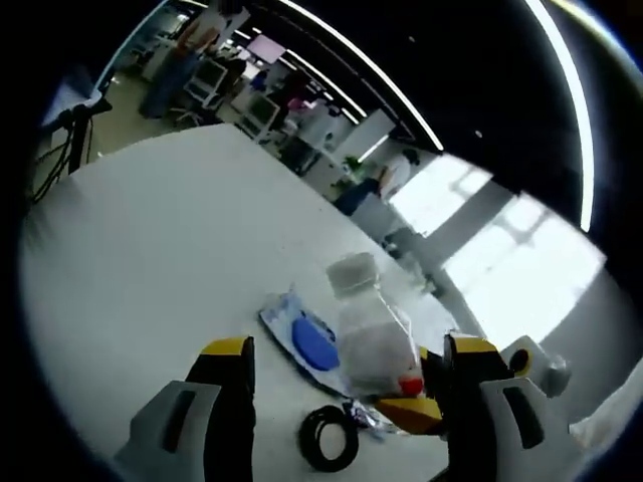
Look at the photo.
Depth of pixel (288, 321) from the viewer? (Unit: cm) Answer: about 33.1 cm
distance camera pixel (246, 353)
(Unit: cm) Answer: about 8.7 cm
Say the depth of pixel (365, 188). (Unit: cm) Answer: about 215.7 cm
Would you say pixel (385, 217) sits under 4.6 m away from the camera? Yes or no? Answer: yes
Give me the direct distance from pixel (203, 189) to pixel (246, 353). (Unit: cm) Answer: about 43.2 cm
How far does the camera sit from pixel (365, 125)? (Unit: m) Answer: about 4.843 m
